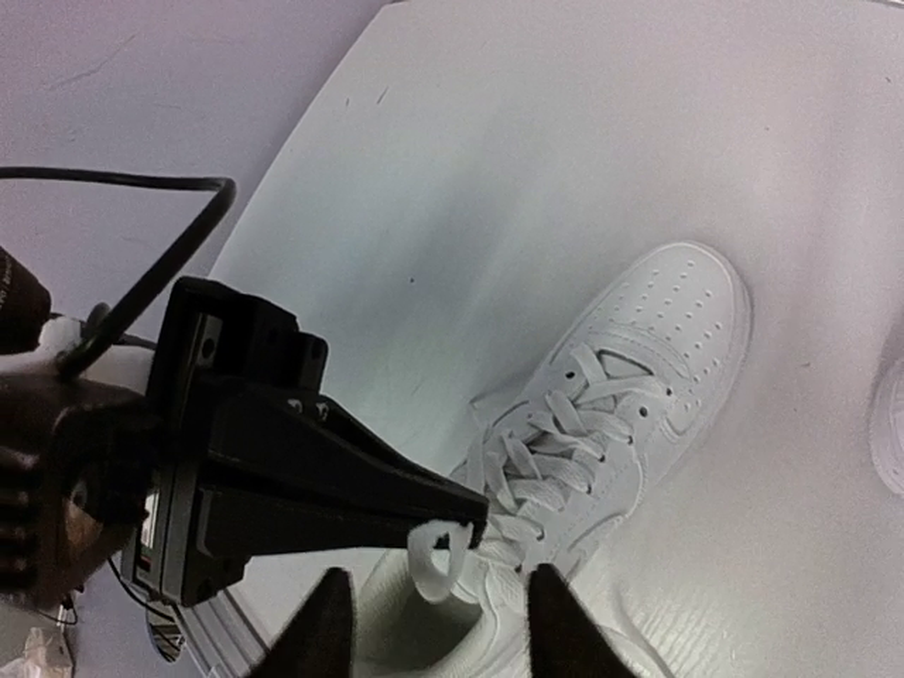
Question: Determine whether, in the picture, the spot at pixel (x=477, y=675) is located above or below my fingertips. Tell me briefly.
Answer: In the picture, the spot at pixel (x=477, y=675) is below the fingertips.

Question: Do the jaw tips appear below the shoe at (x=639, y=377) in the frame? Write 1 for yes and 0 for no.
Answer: 1.

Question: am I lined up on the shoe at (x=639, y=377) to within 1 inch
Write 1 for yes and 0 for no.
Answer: 0

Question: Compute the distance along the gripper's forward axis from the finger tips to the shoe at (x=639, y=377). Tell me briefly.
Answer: 3.9 inches along the approach axis.

